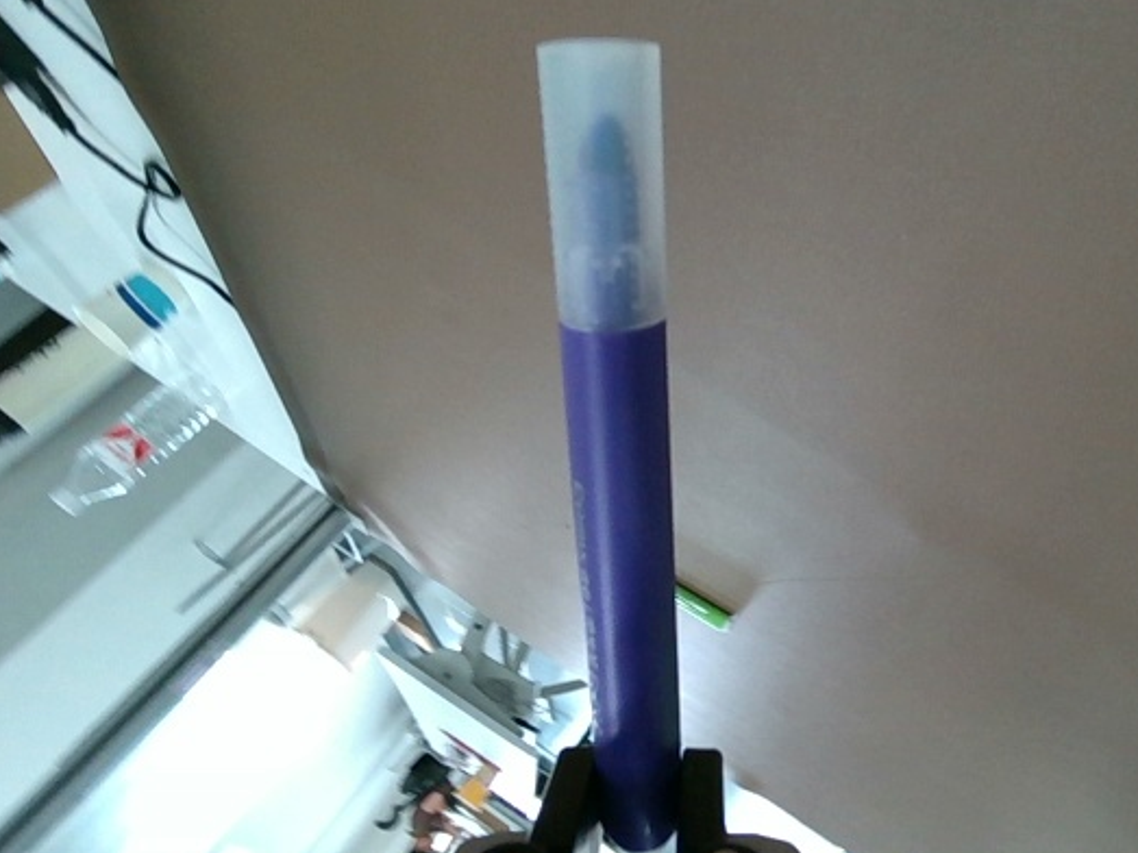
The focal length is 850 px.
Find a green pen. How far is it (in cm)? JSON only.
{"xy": [706, 606], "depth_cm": 71.4}
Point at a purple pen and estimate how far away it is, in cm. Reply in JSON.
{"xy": [619, 514], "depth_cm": 13.0}
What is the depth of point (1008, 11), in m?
0.254
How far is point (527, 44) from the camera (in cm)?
36.8
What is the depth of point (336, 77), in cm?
45.9
